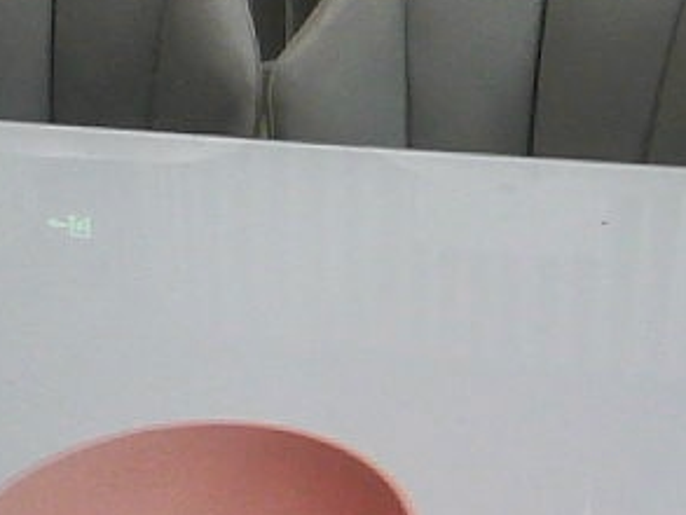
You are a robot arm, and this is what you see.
Operator: Give me the depth of the surface at (x=410, y=101). Use centimetres. Roughly is fine.
Robot: It's about 116 centimetres away.
Operator: For the surface at (x=364, y=448) and the surface at (x=579, y=265), which is farther from the camera?
Robot: The surface at (x=579, y=265), it's more distant.
Operator: Let me know the depth of the surface at (x=45, y=410). Use centimetres. Roughly is fine.
Robot: 53 centimetres.
Operator: Say the depth of the surface at (x=375, y=80). Use centimetres. Roughly is fine.
Robot: Roughly 114 centimetres from the viewpoint.
Operator: Give me the depth of the surface at (x=476, y=448). Use centimetres. Roughly is fine.
Robot: Around 50 centimetres.
Operator: Straight-line distance, the surface at (x=474, y=76) to the surface at (x=375, y=80) in centimetres? Roughly is fine.
Robot: roughly 10 centimetres
Operator: What is the distance between the camera and the surface at (x=474, y=76) in centimetres? Roughly is fine.
Robot: The depth is 116 centimetres.
